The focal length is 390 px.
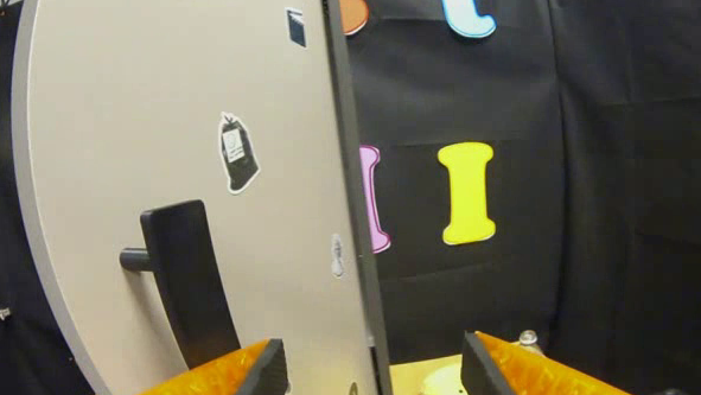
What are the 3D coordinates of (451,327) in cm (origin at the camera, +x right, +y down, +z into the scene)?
(29.8, 45.3, 108.3)

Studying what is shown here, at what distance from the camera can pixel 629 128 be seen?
0.799 meters

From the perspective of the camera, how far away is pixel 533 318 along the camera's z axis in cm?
111.4

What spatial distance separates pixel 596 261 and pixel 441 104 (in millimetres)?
692

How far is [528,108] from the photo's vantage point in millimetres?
1018

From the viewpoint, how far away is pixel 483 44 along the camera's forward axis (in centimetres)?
97.7

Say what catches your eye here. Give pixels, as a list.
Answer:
- door handle (188,275)

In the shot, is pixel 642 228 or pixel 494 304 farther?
pixel 494 304

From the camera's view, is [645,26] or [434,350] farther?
[434,350]

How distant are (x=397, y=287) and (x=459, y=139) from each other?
1.622 ft

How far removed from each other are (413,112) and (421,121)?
3.6cm

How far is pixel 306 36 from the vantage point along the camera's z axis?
360 millimetres

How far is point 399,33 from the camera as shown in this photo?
943mm

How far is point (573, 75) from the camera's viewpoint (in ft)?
3.167

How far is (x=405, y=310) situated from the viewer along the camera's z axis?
105.7 centimetres

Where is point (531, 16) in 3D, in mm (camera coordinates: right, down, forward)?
(555, -640, 983)

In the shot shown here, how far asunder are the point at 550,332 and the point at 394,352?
559 mm

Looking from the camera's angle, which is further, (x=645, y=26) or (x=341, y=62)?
(x=645, y=26)
